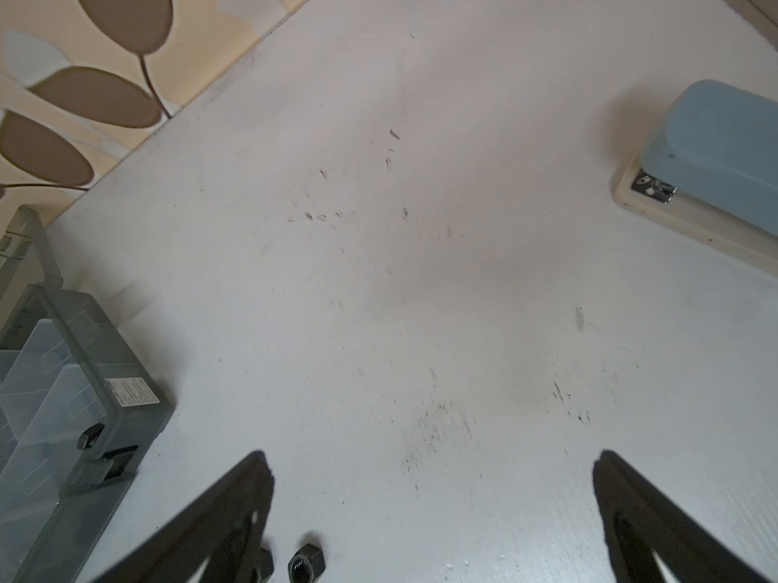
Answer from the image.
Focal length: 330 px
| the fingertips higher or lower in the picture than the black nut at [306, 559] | higher |
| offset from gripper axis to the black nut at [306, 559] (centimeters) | left by 8 / down by 16 |
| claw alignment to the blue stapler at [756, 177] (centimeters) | right by 13 / up by 7 |
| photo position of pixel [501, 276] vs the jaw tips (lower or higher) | higher |
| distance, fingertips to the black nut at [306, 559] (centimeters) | 19 |
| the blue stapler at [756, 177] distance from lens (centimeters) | 13 |
